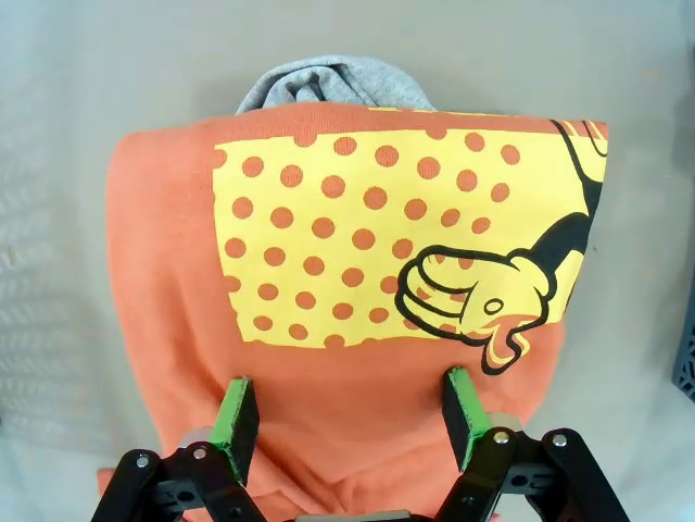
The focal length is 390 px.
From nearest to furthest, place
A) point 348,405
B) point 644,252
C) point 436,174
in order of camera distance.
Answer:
point 436,174
point 348,405
point 644,252

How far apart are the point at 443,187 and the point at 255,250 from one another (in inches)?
2.36

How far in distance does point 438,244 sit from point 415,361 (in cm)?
4.2

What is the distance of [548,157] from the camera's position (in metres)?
0.11

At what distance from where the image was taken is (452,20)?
0.17 metres

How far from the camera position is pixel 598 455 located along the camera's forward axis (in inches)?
9.74

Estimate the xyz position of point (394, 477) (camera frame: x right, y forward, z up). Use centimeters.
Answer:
(2.1, 15.5, -9.5)

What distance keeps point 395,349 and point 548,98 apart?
158 millimetres

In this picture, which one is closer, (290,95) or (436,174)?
(436,174)

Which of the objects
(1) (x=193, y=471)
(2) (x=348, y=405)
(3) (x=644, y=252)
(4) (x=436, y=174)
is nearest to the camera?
(1) (x=193, y=471)

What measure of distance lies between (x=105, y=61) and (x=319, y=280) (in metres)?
0.17

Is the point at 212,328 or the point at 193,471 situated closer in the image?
the point at 193,471

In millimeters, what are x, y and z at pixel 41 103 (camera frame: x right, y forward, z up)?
(-173, 161, 90)

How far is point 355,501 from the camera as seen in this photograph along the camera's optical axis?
0.518 ft

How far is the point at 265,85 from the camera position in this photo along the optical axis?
0.446 ft

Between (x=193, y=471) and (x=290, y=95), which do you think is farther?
(x=290, y=95)

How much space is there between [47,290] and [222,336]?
0.15 meters

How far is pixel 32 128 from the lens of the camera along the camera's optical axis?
164 mm

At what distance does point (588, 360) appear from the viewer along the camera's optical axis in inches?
8.72

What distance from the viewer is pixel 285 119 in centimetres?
11.1

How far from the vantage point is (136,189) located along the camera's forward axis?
122 millimetres

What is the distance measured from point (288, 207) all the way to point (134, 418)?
190 millimetres

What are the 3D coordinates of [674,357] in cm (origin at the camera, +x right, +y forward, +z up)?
(26.6, 23.1, -7.7)
